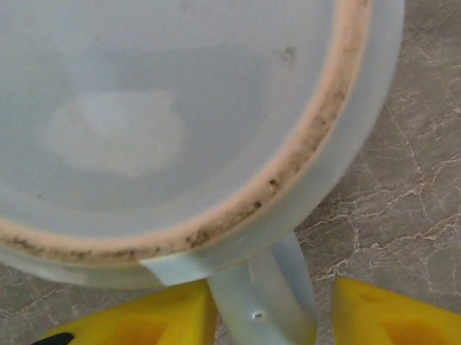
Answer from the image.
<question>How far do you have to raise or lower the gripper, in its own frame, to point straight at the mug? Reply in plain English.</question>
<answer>Approximately 2.2in up.</answer>
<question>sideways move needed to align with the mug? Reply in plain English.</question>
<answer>It comes to 0.6in to the left.</answer>
